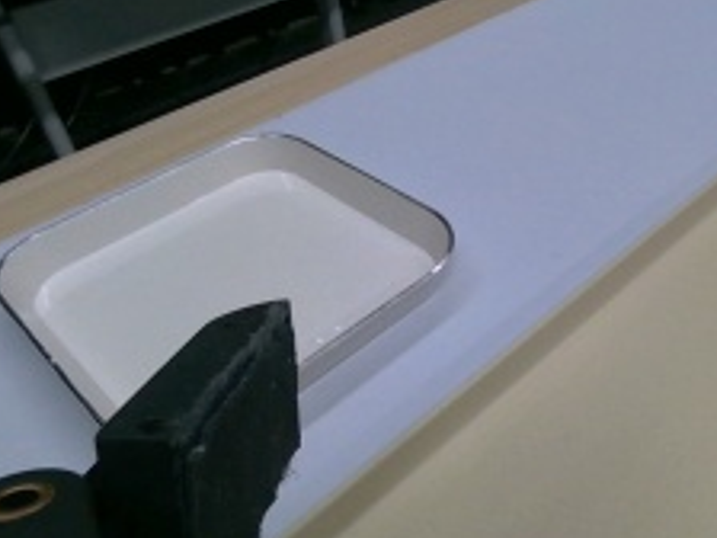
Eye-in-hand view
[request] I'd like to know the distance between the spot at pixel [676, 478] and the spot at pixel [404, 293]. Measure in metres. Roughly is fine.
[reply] 0.12
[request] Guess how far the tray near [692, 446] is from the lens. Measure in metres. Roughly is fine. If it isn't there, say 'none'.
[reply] 0.21
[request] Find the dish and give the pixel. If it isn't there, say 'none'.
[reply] [235, 260]
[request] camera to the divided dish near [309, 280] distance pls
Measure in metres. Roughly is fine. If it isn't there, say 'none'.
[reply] none
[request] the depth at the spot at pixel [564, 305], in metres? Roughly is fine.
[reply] 0.25
